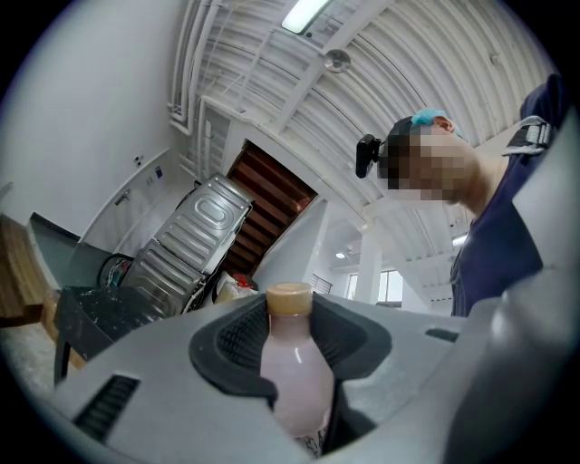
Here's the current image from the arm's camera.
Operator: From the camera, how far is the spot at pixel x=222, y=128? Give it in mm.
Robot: 1652mm, roughly.
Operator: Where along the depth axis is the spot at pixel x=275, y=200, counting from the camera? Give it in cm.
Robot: That's 208cm.
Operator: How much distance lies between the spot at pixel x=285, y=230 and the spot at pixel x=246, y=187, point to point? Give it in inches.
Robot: The distance is about 37in.
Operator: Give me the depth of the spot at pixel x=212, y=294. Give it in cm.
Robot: 152cm or so.
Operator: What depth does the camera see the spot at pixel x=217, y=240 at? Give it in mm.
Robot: 1041mm, roughly.
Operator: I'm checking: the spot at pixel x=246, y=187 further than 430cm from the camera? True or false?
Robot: False.
